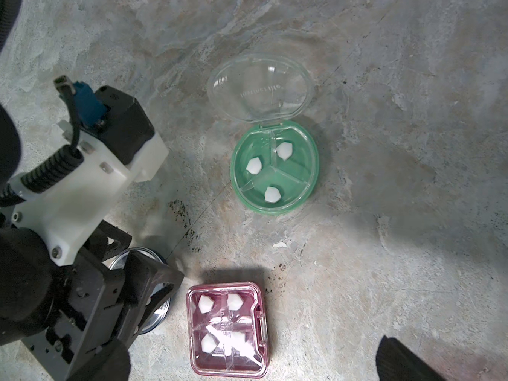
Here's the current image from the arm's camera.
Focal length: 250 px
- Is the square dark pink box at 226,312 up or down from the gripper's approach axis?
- down
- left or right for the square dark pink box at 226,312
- left
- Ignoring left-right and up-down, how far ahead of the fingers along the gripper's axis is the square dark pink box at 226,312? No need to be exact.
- 9 cm
